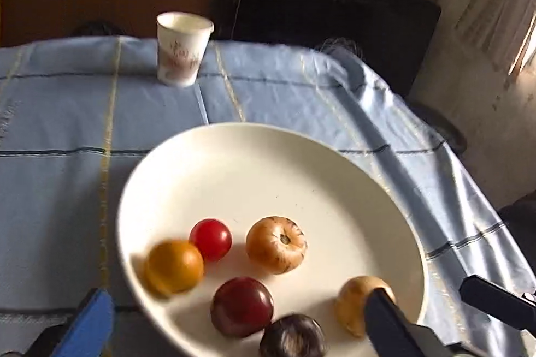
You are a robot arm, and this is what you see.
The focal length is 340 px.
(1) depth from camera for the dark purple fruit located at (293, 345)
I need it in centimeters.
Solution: 19.1
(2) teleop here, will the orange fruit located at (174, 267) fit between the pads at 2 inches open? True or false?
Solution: true
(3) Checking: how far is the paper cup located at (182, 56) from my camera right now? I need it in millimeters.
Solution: 385
